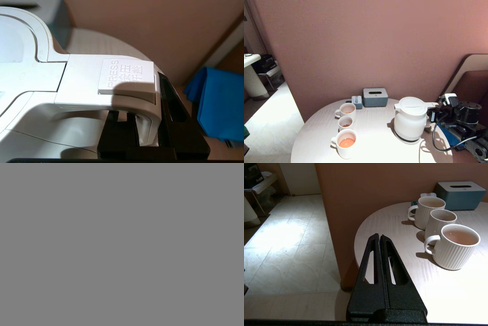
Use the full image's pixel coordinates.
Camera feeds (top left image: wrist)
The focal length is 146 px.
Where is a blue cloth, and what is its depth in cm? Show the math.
Position in the image: (236, 104)
Edges: (220, 140), (235, 73)
Apparent span = √((235 - 220)² + (140 - 73)²) = 69 px
Physical span ≈ 24.2 cm
Distance = focal length · physical span / apparent span = 146 · 24.2 / 69 = 51.2 cm
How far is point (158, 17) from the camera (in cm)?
40.2
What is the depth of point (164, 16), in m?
0.397
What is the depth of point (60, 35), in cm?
32.5
